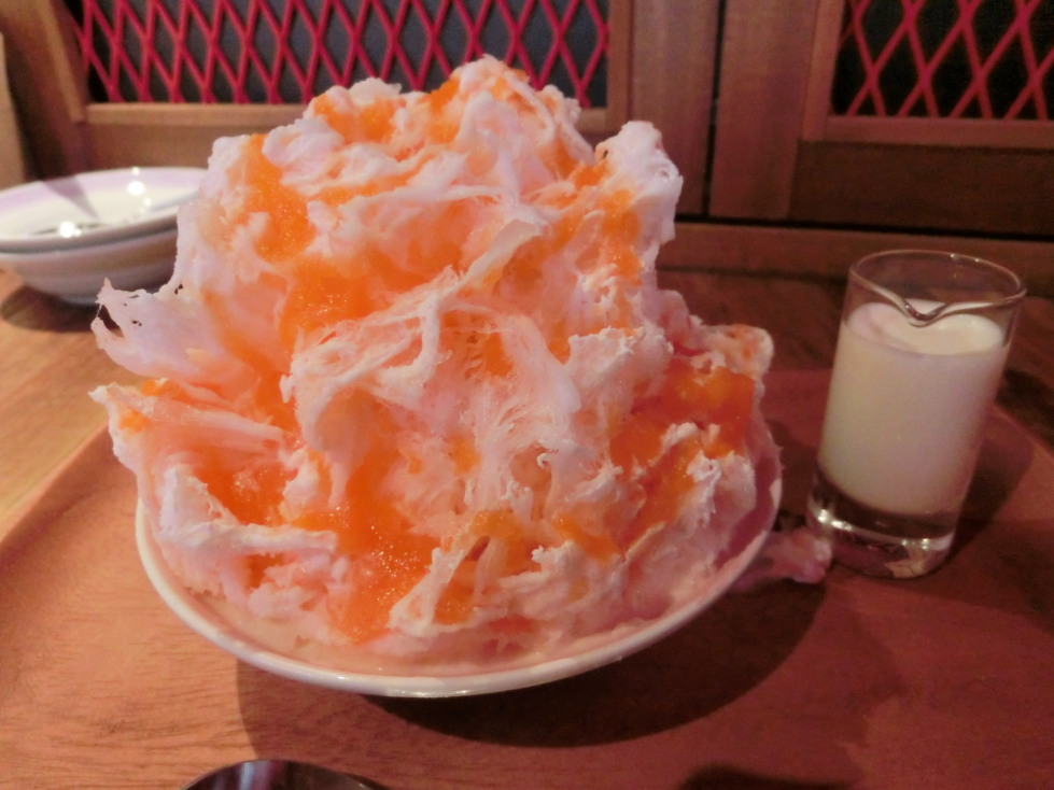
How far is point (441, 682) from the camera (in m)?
0.20
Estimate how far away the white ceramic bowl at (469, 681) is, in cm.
22.8
